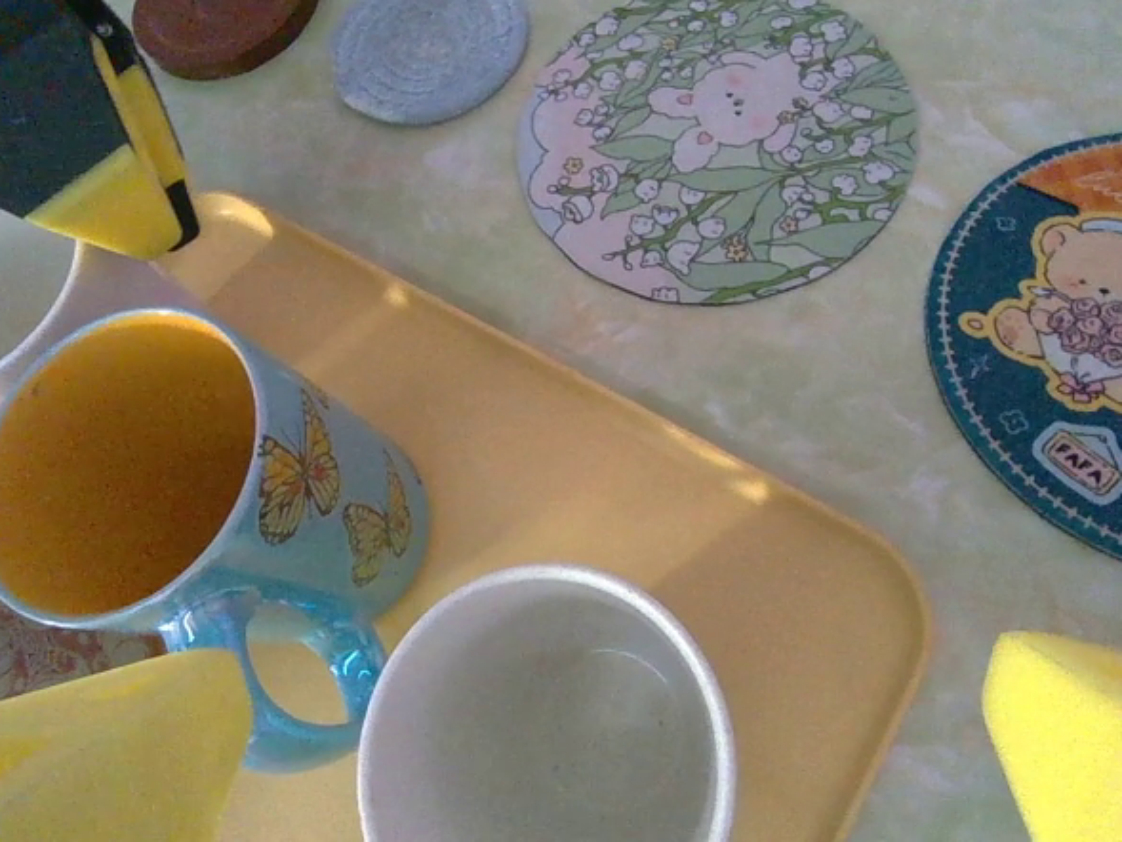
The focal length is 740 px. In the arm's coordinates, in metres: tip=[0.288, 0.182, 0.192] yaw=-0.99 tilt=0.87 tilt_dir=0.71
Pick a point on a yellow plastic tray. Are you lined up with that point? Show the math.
Yellow plastic tray: at (543, 465)
Spot straight below the gripper: (695, 702)
Error right in the picture ≈ -0.053 m
Error up in the picture ≈ 0.086 m
Picture right, in the arm's axes = (cos(yaw), sin(yaw)) = (cos(-0.99), sin(-0.99)) = (0.549, -0.836)
Picture up, in the arm's axes = (-sin(yaw), cos(yaw)) = (0.836, 0.549)
Move = error right × picture right + error up × picture up = -0.053 × (0.549, -0.836) + 0.086 × (0.836, 0.549) = (0.043, 0.092) m
New position = tip + move = (0.288, 0.182) + (0.043, 0.092) = (0.331, 0.274) m
Distance to move = √(0.043² + 0.092²) = 0.102 m
Lined up (within 0.02 m)? 0.102 ≥ 0.02, so no
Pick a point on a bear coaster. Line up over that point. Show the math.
Bear coaster: at (1067, 288)
Spot straight below the gripper: (695, 702)
Error right in the picture ≈ 0.153 m
Error up in the picture ≈ 0.142 m
Picture right, in the arm's axes = (cos(yaw), sin(yaw)) = (cos(-0.99), sin(-0.99)) = (0.549, -0.836)
Picture up, in the arm's axes = (-sin(yaw), cos(yaw)) = (0.836, 0.549)
Move = error right × picture right + error up × picture up = 0.153 × (0.549, -0.836) + 0.142 × (0.836, 0.549) = (0.203, -0.050) m
New position = tip + move = (0.288, 0.182) + (0.203, -0.050) = (0.491, 0.132) m
Distance to move = √(0.203² + (-0.050)²) = 0.209 m
Lined up before the move (within 0.02 m)? 0.209 ≥ 0.02, so no
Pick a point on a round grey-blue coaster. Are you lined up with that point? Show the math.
Round grey-blue coaster: at (433, 40)
Spot straight below the gripper: (695, 702)
Error right in the picture ≈ -0.112 m
Error up in the picture ≈ 0.316 m
Picture right, in the arm's axes = (cos(yaw), sin(yaw)) = (cos(-0.99), sin(-0.99)) = (0.549, -0.836)
Picture up, in the arm's axes = (-sin(yaw), cos(yaw)) = (0.836, 0.549)
Move = error right × picture right + error up × picture up = -0.112 × (0.549, -0.836) + 0.316 × (0.836, 0.549) = (0.203, 0.267) m
New position = tip + move = (0.288, 0.182) + (0.203, 0.267) = (0.491, 0.449) m
Distance to move = √(0.203² + 0.267²) = 0.335 m
Lined up (within 0.02 m)? 0.335 ≥ 0.02, so no
